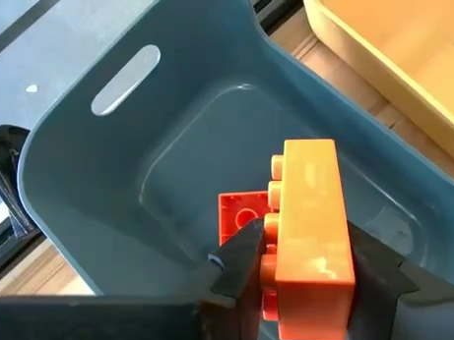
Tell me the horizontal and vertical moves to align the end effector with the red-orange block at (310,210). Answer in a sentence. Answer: Move 0.001 m to the right and 0.016 m up to align with the red-orange block at (310,210).
